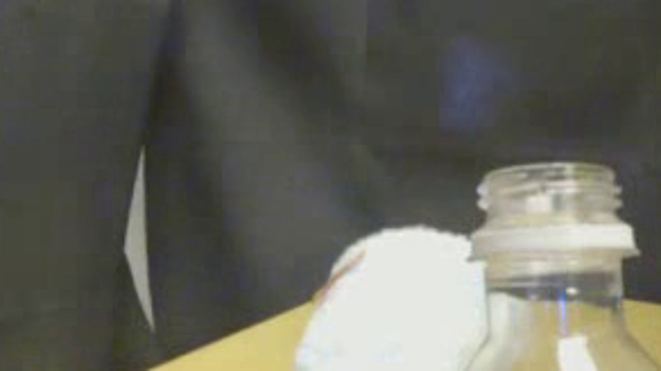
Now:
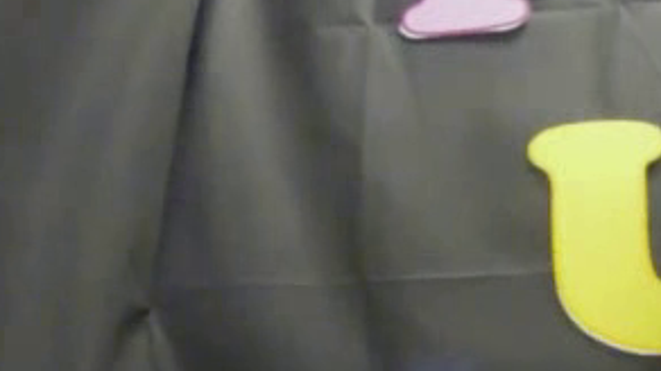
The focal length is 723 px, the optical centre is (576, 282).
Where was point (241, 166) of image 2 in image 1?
out of view
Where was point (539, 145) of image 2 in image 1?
out of view
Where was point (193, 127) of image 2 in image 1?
out of view
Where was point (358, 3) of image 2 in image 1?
out of view
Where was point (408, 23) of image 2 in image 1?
out of view
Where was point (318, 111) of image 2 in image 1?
out of view
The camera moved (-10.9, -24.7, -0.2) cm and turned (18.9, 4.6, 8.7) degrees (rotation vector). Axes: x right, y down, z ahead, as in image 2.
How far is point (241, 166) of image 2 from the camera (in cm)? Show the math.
Match in image 1: out of view, so can't triangulate
Estimated depth ~ 98.8 cm
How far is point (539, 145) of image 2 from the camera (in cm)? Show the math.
Match in image 1: out of view, so can't triangulate
Estimated depth ~ 96.4 cm
